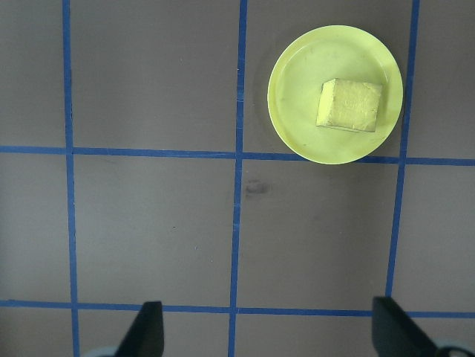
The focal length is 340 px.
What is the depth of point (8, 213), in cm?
50.8
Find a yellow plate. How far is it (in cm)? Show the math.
Position in the image: (330, 52)
Edges: (304, 156), (366, 32)
Apparent size = √((366 − 304)² + (156 − 32)²) = 139 px
Real size ≈ 18.4 cm
Distance = focal length × real size / apparent size = 340 × 18.4 / 139 = 45.0 cm
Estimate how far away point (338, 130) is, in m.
0.489
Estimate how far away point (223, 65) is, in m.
0.479
